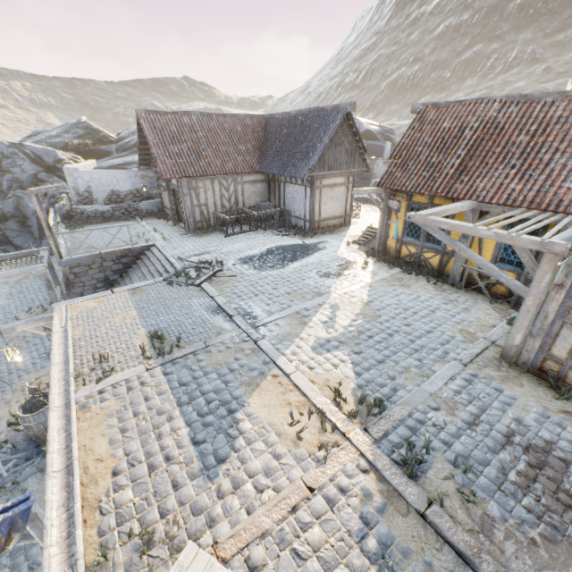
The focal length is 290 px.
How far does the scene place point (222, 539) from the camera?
3754 millimetres

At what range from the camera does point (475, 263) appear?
6676mm

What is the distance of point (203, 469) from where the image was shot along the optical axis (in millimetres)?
4555

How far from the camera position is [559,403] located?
18.4 ft

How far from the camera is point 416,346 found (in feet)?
23.6

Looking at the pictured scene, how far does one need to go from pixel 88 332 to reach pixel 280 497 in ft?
22.1

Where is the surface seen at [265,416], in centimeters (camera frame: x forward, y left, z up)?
(543, 38, -247)

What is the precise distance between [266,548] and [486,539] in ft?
9.42

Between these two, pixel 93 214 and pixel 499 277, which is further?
pixel 93 214

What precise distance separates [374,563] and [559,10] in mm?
114195

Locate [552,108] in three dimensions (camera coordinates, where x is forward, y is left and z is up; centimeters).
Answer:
(836, -780, 519)

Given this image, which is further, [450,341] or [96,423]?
[450,341]

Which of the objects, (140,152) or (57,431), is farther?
(140,152)

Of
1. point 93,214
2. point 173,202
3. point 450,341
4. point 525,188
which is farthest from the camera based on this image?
point 93,214

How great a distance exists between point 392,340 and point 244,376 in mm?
3899

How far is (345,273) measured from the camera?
11.1 meters

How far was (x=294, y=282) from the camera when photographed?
410 inches

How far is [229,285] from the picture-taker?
10266 mm

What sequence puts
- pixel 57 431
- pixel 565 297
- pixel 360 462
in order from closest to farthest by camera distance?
pixel 360 462 < pixel 57 431 < pixel 565 297

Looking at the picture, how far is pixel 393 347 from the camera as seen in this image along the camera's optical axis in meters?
7.17

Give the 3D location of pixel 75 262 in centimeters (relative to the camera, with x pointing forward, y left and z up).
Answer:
(1285, 946, 106)

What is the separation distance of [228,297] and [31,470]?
7.03 m

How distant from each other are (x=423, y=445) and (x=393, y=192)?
875cm
